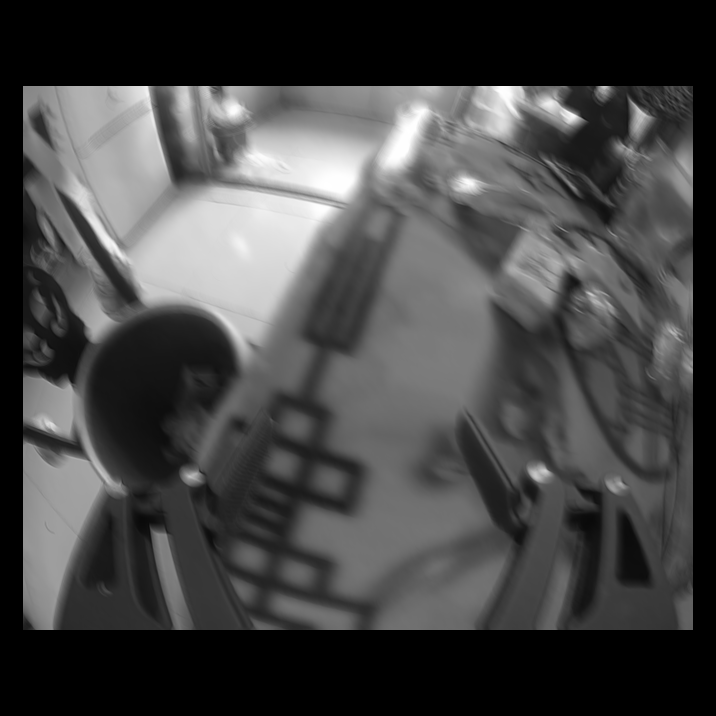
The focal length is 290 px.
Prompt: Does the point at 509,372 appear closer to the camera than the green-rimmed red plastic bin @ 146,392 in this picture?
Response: Yes.

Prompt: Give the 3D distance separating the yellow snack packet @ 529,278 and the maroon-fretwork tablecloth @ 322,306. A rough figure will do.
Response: About 184 millimeters.

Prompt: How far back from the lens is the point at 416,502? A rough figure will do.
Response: About 180 millimeters.

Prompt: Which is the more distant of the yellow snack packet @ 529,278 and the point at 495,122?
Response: The point at 495,122.

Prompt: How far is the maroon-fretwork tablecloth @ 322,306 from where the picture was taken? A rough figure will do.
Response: About 228 millimeters.

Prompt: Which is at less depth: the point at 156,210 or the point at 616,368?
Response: The point at 616,368.

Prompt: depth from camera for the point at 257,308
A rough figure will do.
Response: About 1054 millimeters.

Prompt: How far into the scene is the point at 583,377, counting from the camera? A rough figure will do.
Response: About 238 millimeters.

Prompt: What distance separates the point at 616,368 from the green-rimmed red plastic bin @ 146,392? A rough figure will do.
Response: About 635 millimeters.

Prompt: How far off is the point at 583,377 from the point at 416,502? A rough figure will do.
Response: About 217 millimeters.

